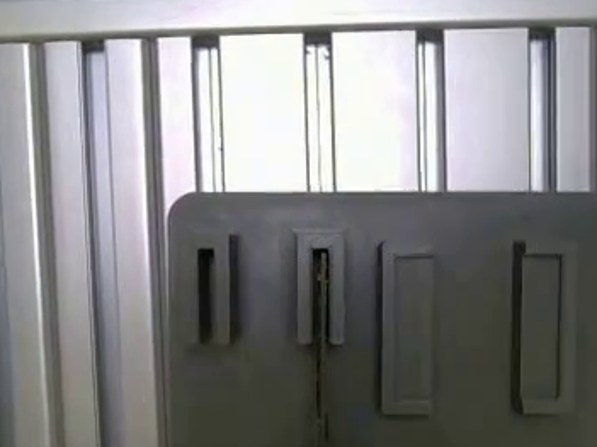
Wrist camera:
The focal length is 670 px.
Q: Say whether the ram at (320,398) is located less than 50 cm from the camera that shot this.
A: yep
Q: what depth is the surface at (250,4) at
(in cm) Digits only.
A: 24.5
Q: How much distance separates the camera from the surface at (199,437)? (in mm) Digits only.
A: 229
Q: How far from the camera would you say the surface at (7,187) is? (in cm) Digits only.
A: 24.0
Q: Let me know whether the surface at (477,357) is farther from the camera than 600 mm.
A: nope
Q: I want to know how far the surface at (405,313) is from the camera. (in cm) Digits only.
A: 22.3
